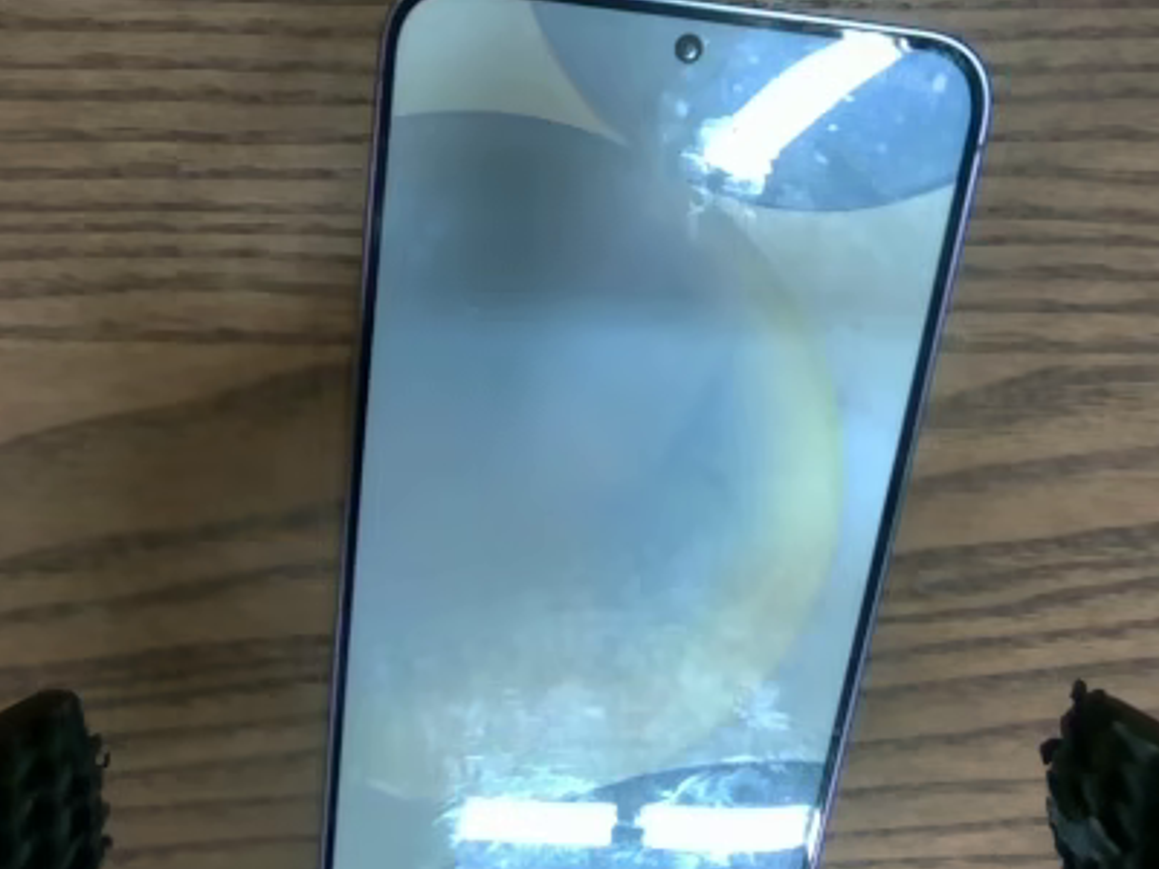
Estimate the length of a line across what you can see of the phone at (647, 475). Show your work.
Real size ≈ 7.5 cm
Edge pixels: (354, 451), (897, 497)
Size in the image = √((897 - 354)² + (497 - 451)²) = 545 px
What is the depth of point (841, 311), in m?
0.122
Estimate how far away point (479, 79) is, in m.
0.117
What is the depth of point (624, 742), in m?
0.139
